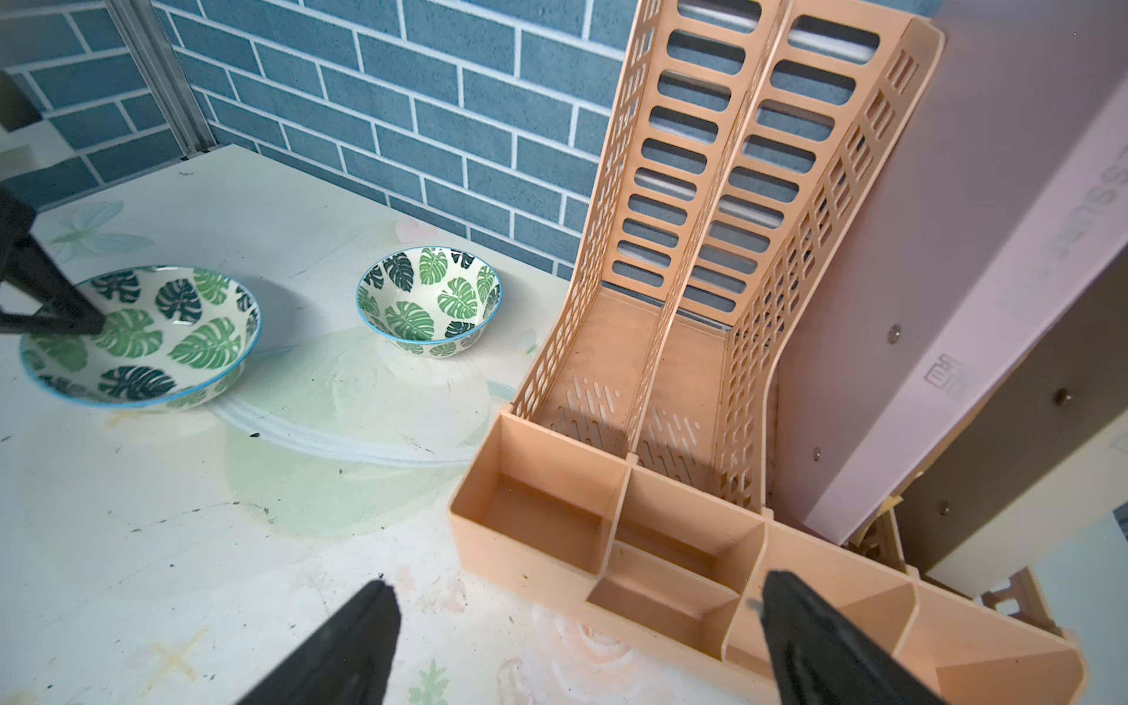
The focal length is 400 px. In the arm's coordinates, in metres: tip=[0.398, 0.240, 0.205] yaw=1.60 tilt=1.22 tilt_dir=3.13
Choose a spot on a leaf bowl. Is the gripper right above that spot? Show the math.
Leaf bowl: pixel (162, 361)
Where the gripper would land: (525, 693)
Offset right in the picture: about -0.323 m
Offset up in the picture: about 0.199 m
Picture right, in the arm's axes = (cos(yaw), sin(yaw)) = (cos(1.60), sin(1.60)) = (-0.029, 1.000)
Picture up, in the arm's axes = (-sin(yaw), cos(yaw)) = (-1.000, -0.029)
Move = offset right * picture right + offset up * picture up = -0.323 * (-0.029, 1.000) + 0.199 * (-1.000, -0.029) = (-0.190, -0.329) m
Target = tip + move = (0.398, 0.240) + (-0.190, -0.329) = (0.208, -0.089) m
Distance to move = sqrt((-0.190)^2 + (-0.329)^2) = 0.380 m
Lined up (within 0.02 m)? 0.380 >= 0.02, so no
